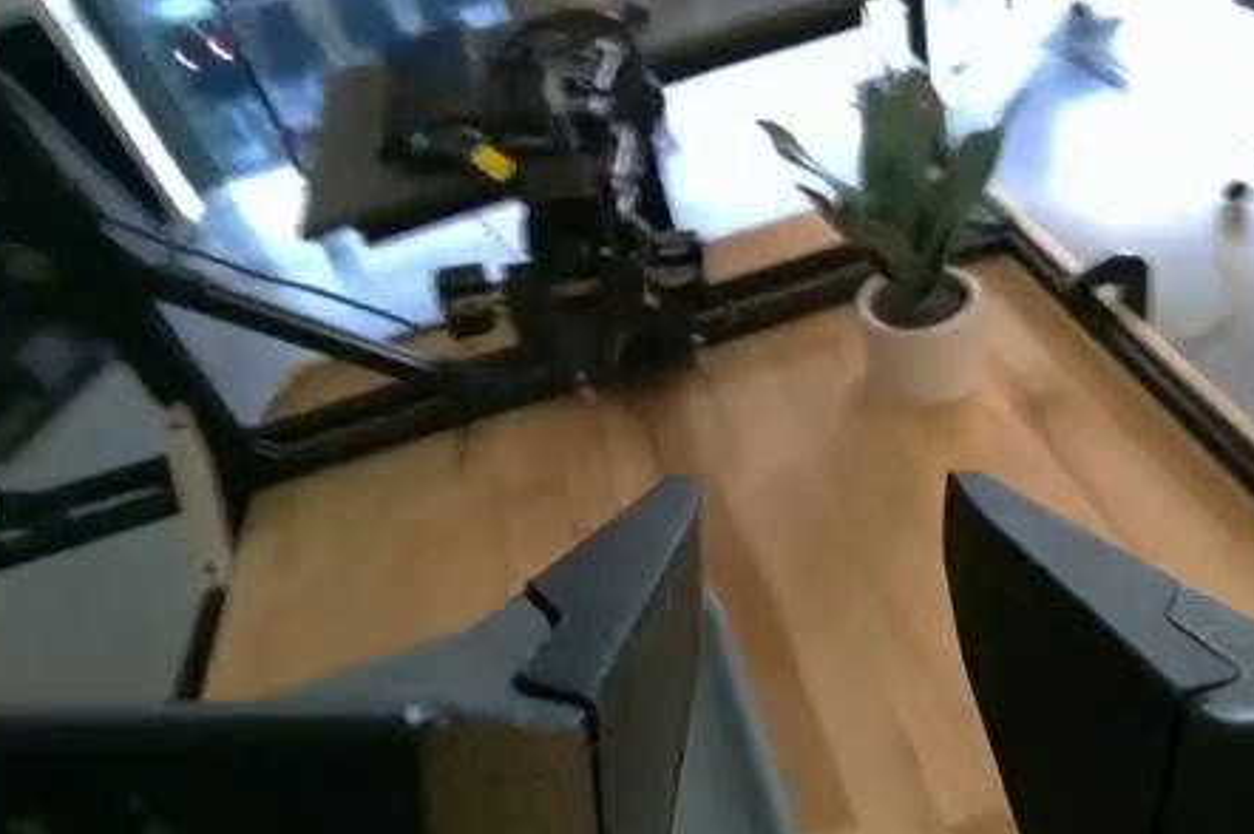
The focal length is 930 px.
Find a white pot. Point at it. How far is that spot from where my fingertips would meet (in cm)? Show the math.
Where the fingertips would meet: pixel (839, 507), depth: about 10.9 cm
White pot: pixel (923, 358), depth: about 70.9 cm
Forward = object depth - fingertip depth = 70.9 - 10.9 = 60.0 cm
Right of the fingertips: about 12.3 cm
Down from the fingertips: about -1.2 cm
Straight-line distance = sqrt(forward^2 + right^2 + down^2) = sqrt(60.0^2 + 12.3^2 + (-1.2)^2) = 61.3 cm
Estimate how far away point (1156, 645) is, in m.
0.066
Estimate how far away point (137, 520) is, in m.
0.807
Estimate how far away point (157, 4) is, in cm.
316.8
